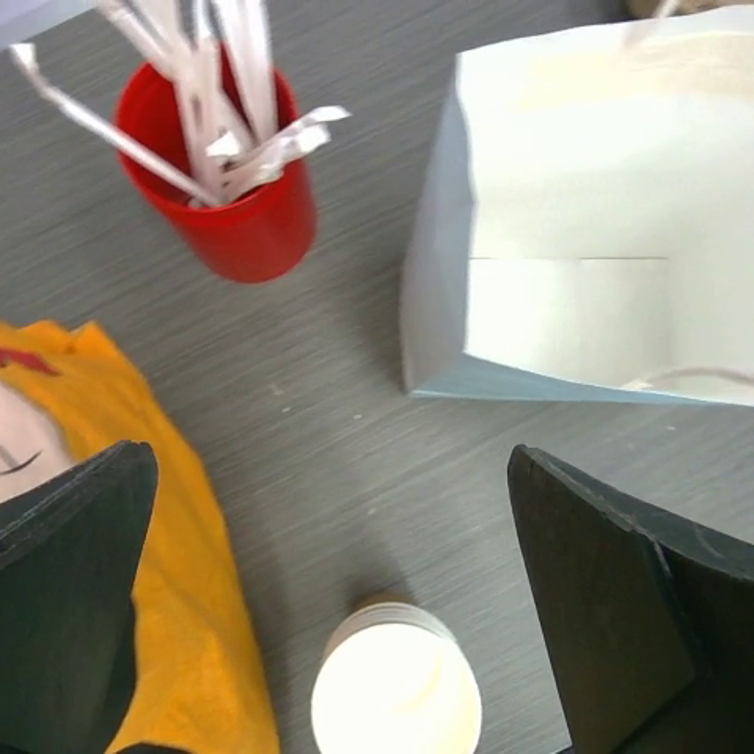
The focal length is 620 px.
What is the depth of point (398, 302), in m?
0.489
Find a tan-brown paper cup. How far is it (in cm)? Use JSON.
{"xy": [396, 690], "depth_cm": 32.3}
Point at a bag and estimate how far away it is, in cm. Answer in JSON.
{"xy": [630, 220], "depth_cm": 40.8}
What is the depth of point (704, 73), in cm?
24.8
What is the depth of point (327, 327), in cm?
48.9
